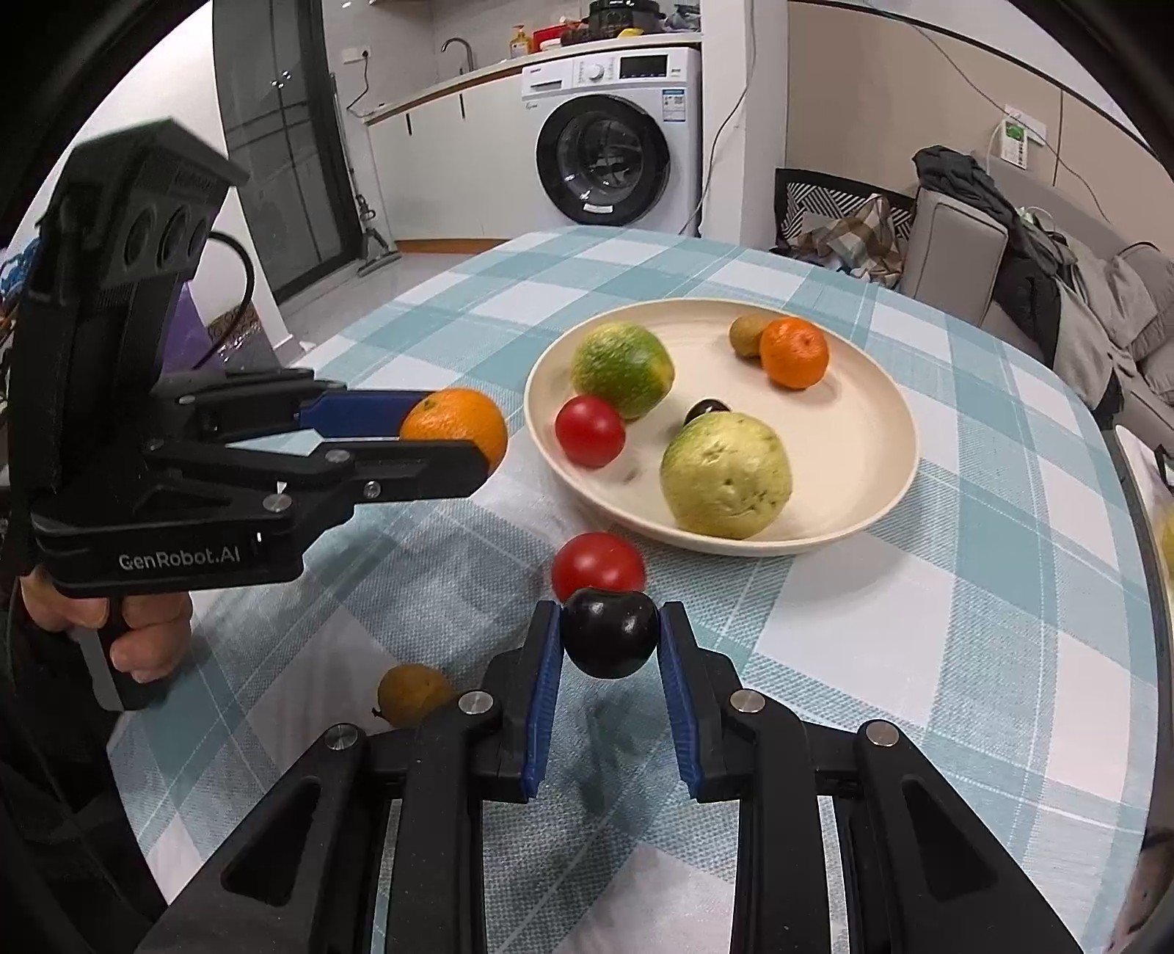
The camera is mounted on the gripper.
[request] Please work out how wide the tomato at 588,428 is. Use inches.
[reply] 1.3 in.
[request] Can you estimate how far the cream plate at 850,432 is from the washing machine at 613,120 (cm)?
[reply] 147.2 cm.
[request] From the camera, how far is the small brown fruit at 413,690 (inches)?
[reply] 4.8 in.
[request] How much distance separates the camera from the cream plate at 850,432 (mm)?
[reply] 214 mm.
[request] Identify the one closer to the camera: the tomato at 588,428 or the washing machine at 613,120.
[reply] The tomato.
